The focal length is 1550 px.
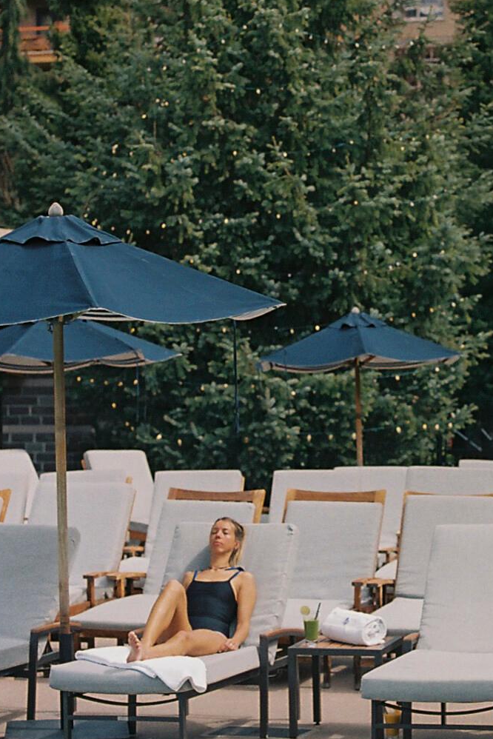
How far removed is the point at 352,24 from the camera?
20513 millimetres

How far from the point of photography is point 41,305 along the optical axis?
24.3ft

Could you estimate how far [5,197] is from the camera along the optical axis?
30136 millimetres

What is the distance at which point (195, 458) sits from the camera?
18.7 metres

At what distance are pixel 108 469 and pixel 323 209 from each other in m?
4.93

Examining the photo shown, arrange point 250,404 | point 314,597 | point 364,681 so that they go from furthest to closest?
point 250,404 → point 314,597 → point 364,681

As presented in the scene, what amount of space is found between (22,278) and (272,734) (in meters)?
2.54

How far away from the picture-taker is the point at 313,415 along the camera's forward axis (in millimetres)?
18524

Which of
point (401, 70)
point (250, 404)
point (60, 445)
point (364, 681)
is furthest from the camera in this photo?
point (401, 70)

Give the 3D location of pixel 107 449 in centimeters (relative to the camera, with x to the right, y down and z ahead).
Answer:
(-180, 103, 2040)

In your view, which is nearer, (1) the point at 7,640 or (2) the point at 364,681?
(2) the point at 364,681

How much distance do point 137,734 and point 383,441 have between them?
12.2 meters

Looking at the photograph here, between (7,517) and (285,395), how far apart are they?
18.0 feet

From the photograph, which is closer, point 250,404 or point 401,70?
point 250,404

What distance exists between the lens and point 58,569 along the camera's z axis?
821cm

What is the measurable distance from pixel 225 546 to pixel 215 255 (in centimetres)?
1021

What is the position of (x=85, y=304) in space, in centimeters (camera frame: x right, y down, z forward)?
(-75, -30, 730)

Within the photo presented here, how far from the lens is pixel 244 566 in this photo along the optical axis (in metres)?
8.36

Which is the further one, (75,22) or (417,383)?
(75,22)

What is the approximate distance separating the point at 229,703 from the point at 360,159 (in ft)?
39.1

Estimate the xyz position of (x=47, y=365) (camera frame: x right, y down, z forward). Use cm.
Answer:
(-182, -4, 1437)

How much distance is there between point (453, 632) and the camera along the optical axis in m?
7.57

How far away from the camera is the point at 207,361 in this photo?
18.9 metres
